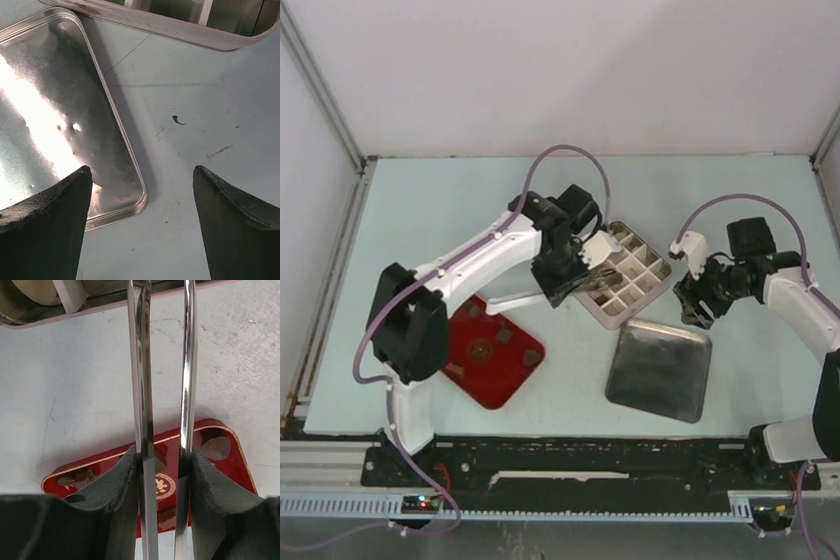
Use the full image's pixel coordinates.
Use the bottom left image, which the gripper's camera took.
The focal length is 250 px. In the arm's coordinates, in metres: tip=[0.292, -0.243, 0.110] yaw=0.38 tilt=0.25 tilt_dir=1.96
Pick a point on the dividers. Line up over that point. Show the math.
Dividers: at (70, 291)
Where the gripper would land: (166, 374)
Error right in the image ≈ -0.057 m
Error up in the image ≈ 0.076 m
Image right, in the arm's axes = (cos(yaw), sin(yaw)) = (cos(0.38), sin(0.38)) = (0.929, 0.371)
Image up, in the arm's axes = (-sin(yaw), cos(yaw)) = (-0.371, 0.929)
Move = error right × image right + error up × image up = -0.057 × (0.929, 0.371) + 0.076 × (-0.371, 0.929) = (-0.081, 0.049) m
Target = tip + move = (0.292, -0.243) + (-0.081, 0.049) = (0.211, -0.194) m
Distance to move = √((-0.081)² + 0.049²) = 0.095 m
Lined up before moving (within 0.02 m)? 0.095 ≥ 0.02, so no
